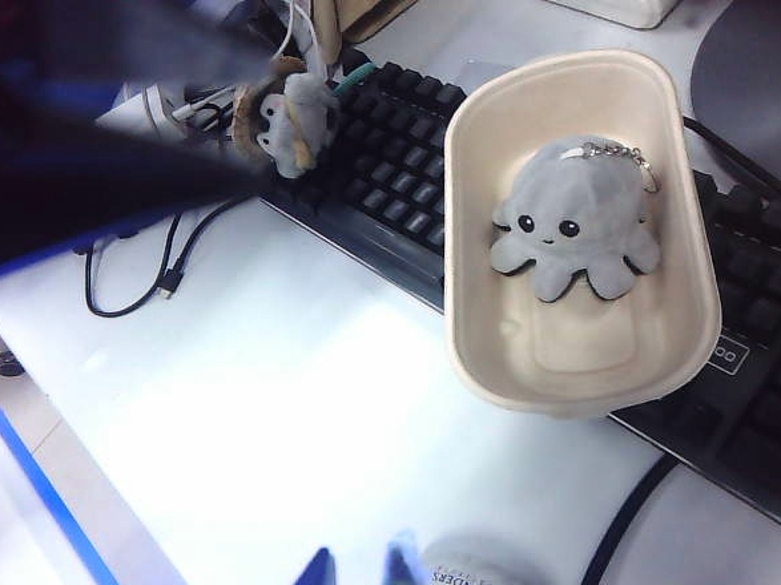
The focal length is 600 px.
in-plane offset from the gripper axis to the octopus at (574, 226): right by 7.8cm; down by 2.8cm
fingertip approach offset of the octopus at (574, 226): 19.7cm
